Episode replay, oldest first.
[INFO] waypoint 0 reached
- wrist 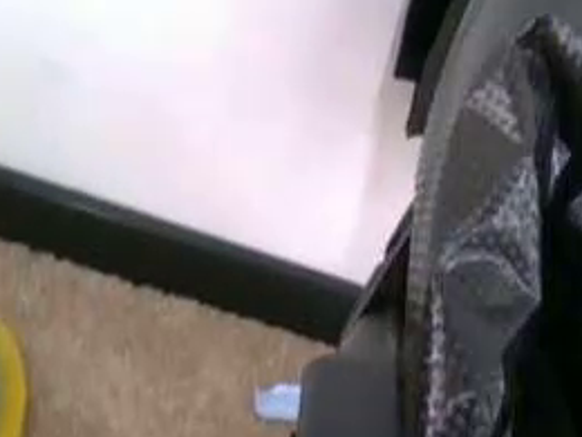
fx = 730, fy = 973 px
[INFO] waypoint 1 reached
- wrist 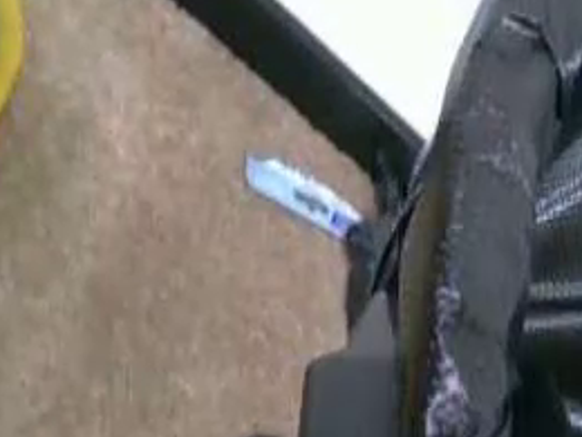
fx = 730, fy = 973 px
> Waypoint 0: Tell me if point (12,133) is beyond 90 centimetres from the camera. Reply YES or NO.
NO
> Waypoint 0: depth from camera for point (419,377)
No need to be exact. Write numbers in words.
Ten centimetres
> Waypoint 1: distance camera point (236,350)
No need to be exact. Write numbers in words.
Forty-eight centimetres
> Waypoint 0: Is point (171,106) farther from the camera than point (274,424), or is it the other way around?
Point (274,424)
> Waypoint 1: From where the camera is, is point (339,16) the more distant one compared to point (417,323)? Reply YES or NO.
YES
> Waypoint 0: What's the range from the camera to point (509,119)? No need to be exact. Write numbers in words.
Eleven centimetres
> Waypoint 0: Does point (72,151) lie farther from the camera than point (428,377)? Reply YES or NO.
YES
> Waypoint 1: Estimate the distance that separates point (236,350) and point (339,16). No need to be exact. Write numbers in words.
Eighteen centimetres
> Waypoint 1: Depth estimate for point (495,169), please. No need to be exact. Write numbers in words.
Eleven centimetres
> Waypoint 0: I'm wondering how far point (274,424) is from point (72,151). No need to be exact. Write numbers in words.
Twenty centimetres
